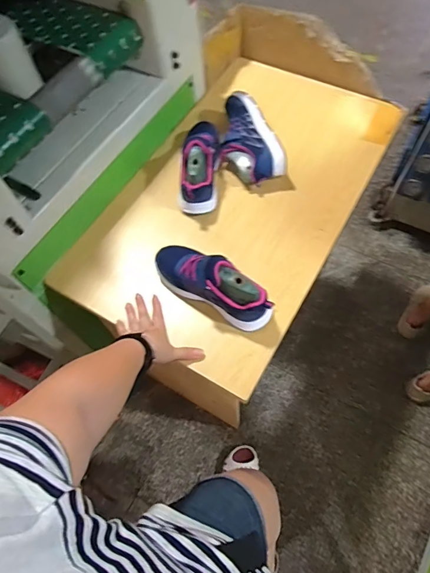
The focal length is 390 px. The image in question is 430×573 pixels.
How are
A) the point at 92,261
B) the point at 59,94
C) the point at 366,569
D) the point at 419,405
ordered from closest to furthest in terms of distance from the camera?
the point at 59,94
the point at 92,261
the point at 366,569
the point at 419,405

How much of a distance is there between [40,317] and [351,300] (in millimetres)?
1225

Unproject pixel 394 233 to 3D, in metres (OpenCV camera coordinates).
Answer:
(0.766, -0.228, 1.666)

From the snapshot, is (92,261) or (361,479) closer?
(92,261)

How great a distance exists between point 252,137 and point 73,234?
429mm

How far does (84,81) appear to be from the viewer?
728 millimetres

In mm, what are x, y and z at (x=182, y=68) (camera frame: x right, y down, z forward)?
(-74, -494, 884)

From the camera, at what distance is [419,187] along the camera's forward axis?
139.7cm

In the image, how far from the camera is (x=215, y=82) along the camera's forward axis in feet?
3.369

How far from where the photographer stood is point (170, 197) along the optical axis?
0.855m

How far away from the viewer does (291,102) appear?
3.305ft

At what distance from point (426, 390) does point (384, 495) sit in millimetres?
363

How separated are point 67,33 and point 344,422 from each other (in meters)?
1.323

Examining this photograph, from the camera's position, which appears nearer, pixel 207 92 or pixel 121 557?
pixel 121 557

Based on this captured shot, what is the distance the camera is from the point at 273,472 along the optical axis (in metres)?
1.292

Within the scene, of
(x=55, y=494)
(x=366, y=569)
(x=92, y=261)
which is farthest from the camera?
(x=366, y=569)

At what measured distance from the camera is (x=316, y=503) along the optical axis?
1.229 meters

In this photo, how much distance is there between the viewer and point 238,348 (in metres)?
0.696

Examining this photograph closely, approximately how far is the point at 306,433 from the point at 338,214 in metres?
0.833

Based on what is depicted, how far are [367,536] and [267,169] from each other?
1127 millimetres

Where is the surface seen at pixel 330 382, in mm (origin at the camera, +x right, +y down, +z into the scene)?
(412, 342, 1396)

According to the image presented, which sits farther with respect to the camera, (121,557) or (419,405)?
(419,405)

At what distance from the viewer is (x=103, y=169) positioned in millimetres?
806
